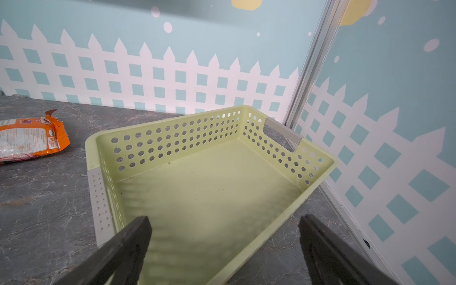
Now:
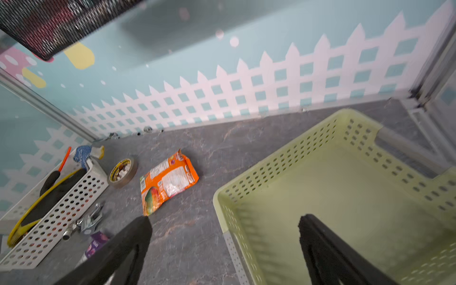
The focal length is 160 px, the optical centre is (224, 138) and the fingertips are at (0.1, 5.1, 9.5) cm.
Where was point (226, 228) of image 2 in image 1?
[97, 165]
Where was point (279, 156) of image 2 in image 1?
[181, 124]
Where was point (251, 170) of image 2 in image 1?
[146, 125]
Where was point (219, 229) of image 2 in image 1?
[78, 207]
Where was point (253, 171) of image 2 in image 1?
[147, 128]
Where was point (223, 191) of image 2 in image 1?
[107, 136]
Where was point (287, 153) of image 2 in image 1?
[190, 125]
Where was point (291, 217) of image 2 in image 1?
[184, 190]
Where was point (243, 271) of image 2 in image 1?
[105, 206]
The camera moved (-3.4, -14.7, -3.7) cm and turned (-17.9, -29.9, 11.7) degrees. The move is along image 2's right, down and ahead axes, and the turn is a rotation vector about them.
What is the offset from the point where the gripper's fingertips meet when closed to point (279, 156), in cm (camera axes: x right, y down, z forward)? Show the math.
In image 1: (181, 124)
Lens distortion: small
With the camera's turn undone = (181, 124) rotated by (17.9, 29.9, -11.7) degrees = (259, 71)
Shift in y = 71 - 156 = -85 px
Pixels from centre = 71 - 138 = -67 px
Depth = (focal length * move down - pixels from centre * move ahead) / shift = (160 * (-14.7) - (-67) * (-3.7)) / (-85) = (-2352 - 247.9) / (-85) = -2599.9 / (-85) = 30.6 cm
Right of the camera ~ 10.6 cm
Down from the camera ~ 3.2 cm
From the fingertips = (right, down, depth) - fingertips = (10.6, 3.2, 30.6) - (0.1, 5.1, 9.5) = (10.5, -1.9, 21.1) cm
Between the fingers? no
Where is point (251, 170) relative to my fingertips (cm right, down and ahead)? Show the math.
In image 1: (146, 125)
Lens distortion: small
With the camera's turn undone = (146, 125) rotated by (17.9, 29.9, -11.7) degrees = (227, 83)
Shift in y = 83 - 170 = -87 px
Pixels from centre = 83 - 138 = -55 px
Depth = (focal length * move down - pixels from centre * move ahead) / shift = (160 * (-14.7) - (-55) * (-3.7)) / (-87) = (-2352 - 203.5) / (-87) = -2555.5 / (-87) = 29.4 cm
Right of the camera ~ 5.0 cm
Down from the camera ~ 5.5 cm
From the fingertips = (right, down, depth) - fingertips = (5.0, 5.5, 29.4) - (0.1, 5.1, 9.5) = (4.9, 0.4, 19.9) cm
Between the fingers? no
